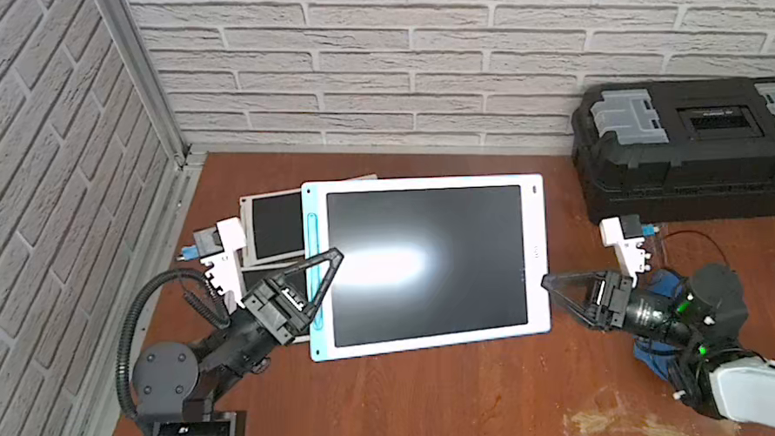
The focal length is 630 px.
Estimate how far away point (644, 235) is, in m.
0.778
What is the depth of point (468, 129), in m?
1.234
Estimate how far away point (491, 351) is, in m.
0.969
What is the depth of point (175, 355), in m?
0.549
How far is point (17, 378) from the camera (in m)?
0.811
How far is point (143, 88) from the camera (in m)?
1.113
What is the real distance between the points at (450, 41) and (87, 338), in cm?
75.0
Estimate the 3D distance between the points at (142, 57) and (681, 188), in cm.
93.1
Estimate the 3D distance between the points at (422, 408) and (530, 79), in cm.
60.8
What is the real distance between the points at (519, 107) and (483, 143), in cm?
11.0
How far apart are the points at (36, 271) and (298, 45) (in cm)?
53.3
